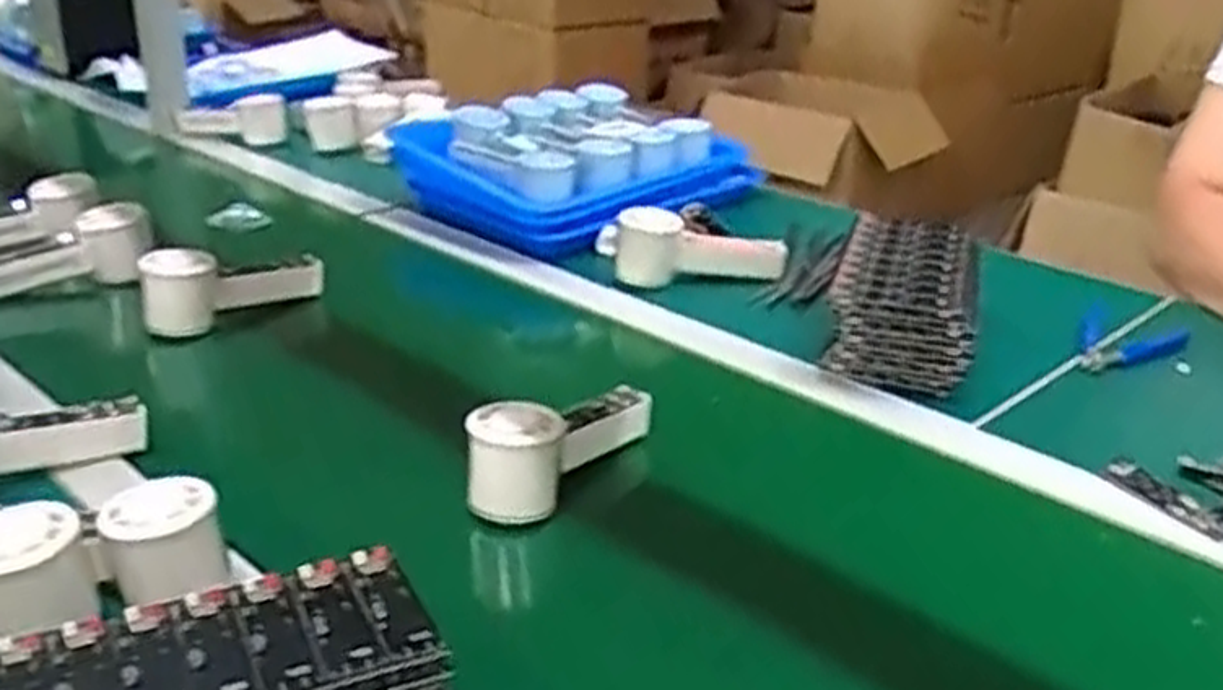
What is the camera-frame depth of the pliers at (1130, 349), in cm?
96.1
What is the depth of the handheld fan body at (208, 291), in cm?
97.7
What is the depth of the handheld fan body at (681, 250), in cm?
109.1
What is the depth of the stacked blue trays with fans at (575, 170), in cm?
127.4
